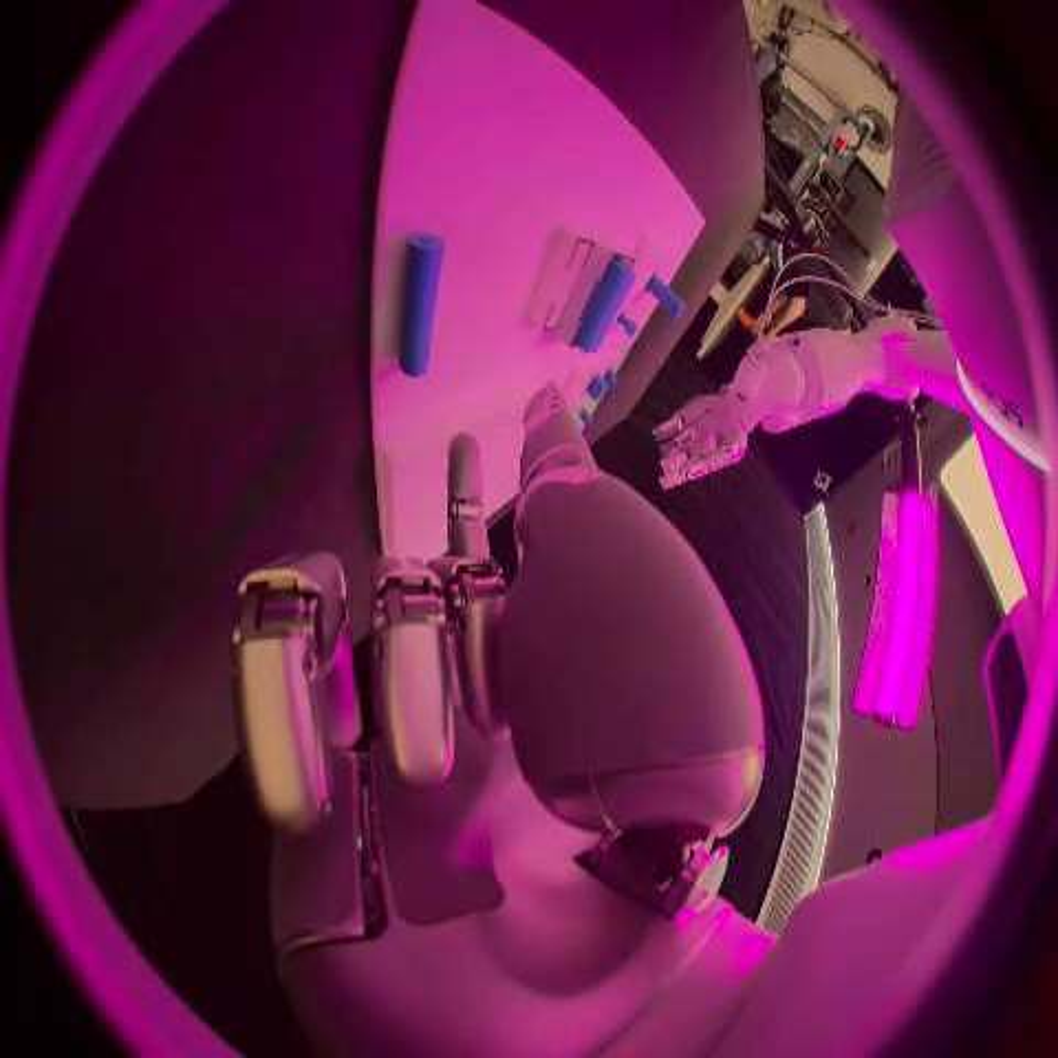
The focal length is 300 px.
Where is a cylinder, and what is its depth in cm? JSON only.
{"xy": [422, 303], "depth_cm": 9.8}
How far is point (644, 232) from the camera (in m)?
0.191
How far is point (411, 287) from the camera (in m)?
0.094
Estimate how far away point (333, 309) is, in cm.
8.8
